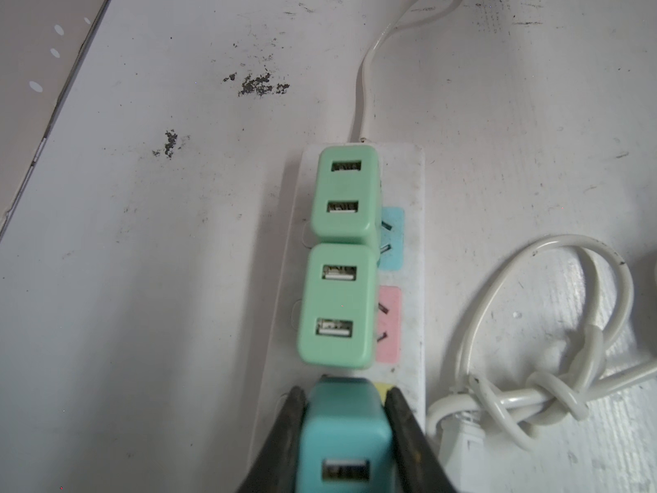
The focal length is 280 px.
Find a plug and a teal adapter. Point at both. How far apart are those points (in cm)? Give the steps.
Plug: pixel (336, 339), depth ≈ 9.1 cm
Teal adapter: pixel (345, 457), depth ≈ 7.1 cm
Gap across the image ≈ 2.1 cm
Depth gap = 9.1 - 7.1 = 2.0 cm
Distance = √(gap across the image² + depth gap²) = √(2.1² + 2.0²) = 2.9 cm
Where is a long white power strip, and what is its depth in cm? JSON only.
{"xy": [402, 163], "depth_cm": 16.2}
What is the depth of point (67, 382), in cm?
18.3
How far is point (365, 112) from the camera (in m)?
0.218
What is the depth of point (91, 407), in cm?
17.5
